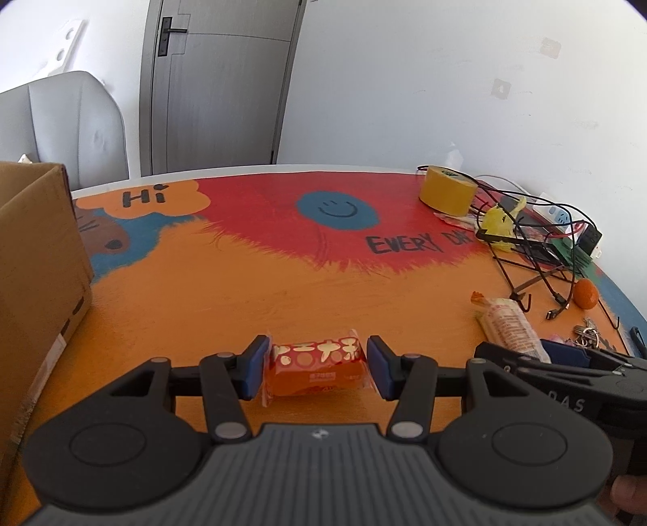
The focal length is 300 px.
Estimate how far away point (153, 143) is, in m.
1.432
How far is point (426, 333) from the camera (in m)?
0.212
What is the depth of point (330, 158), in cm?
135.3
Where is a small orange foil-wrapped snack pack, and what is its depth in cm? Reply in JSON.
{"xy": [316, 367], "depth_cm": 13.0}
